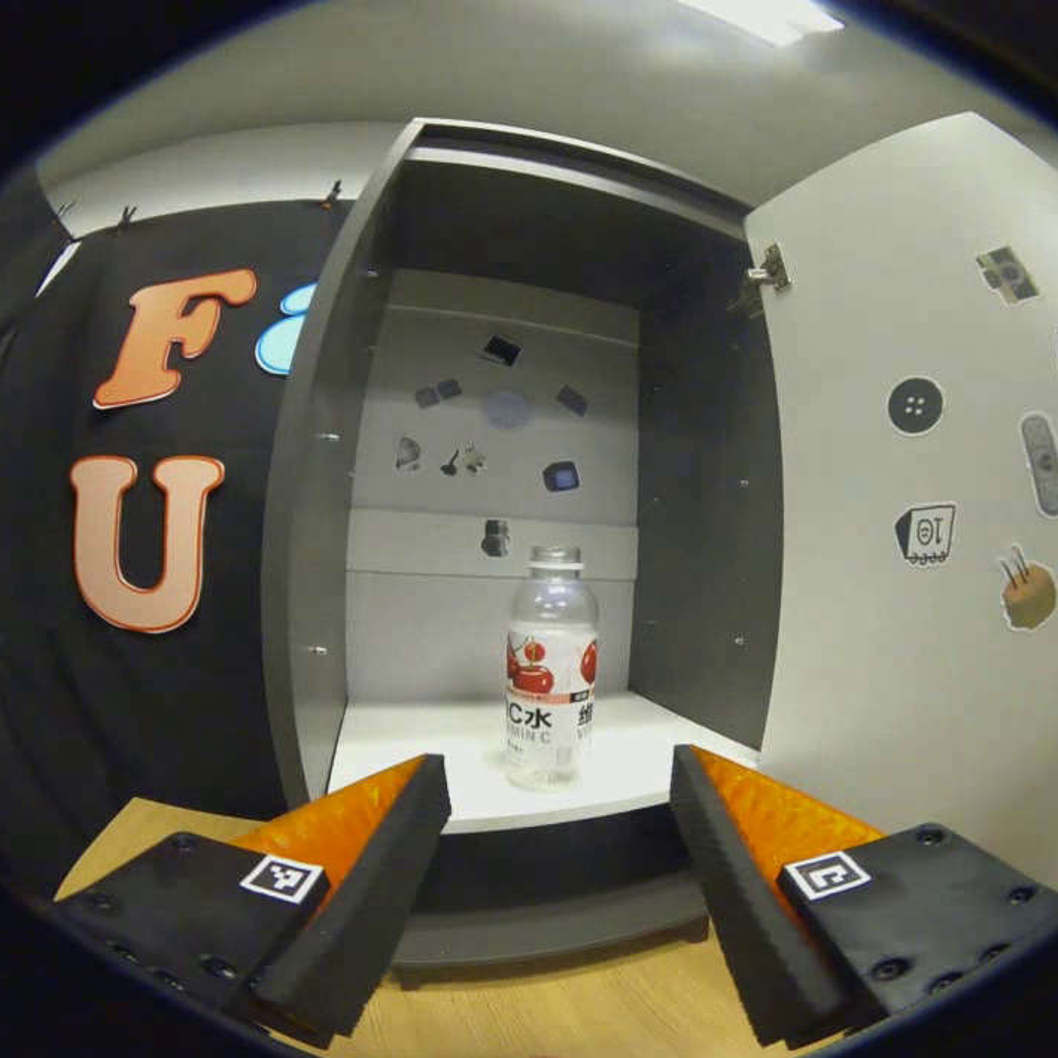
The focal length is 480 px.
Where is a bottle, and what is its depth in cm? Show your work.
Position in the image: (555, 605)
Endpoints: (507, 667), (597, 669)
Size in pixels = sqrt((597 - 507)^2 + (669 - 667)^2) = 90 px
Actual size: about 6.0 cm
Distance from the camera = focal length * actual size / size in pixels = 480 * 6.0 / 90 = 32.0 cm
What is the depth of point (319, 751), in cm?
26.3
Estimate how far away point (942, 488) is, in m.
0.212
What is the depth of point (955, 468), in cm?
20.2
